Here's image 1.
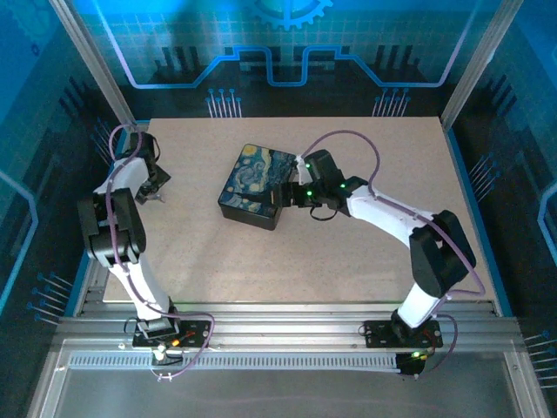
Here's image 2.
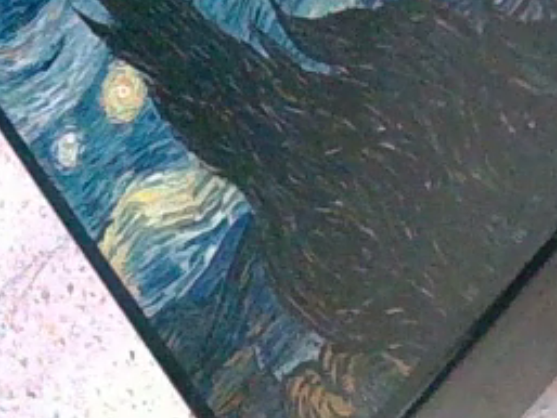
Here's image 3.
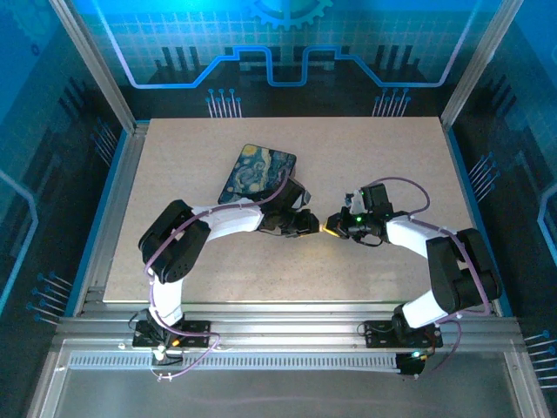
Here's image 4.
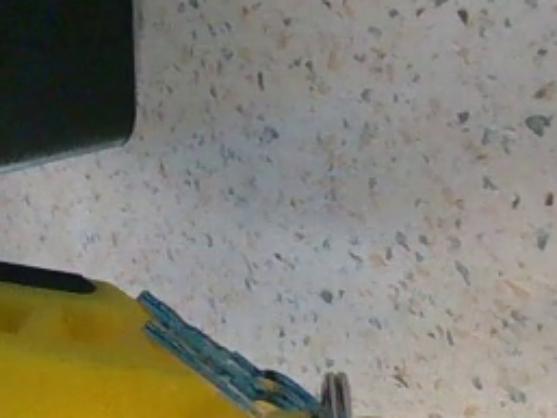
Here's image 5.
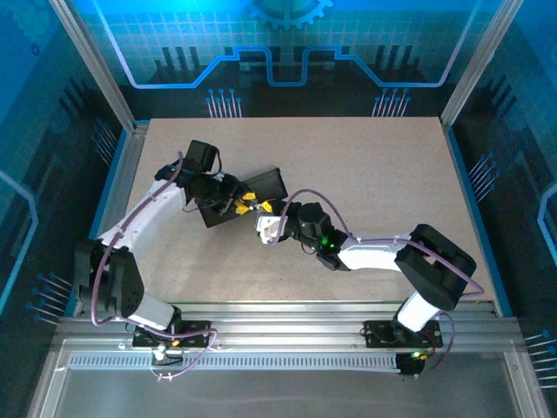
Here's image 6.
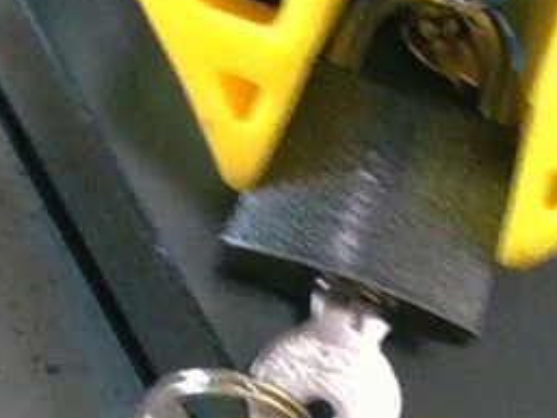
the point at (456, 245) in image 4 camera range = 15 cm
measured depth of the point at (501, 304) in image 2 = 14 cm
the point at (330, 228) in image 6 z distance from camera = 10 cm
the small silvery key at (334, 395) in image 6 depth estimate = 10 cm
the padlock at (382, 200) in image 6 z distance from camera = 10 cm
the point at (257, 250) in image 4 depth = 20 cm
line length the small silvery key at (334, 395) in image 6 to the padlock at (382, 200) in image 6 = 2 cm
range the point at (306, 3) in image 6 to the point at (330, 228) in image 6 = 3 cm
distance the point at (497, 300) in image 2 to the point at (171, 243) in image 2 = 7 cm
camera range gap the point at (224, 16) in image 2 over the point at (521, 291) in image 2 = 4 cm
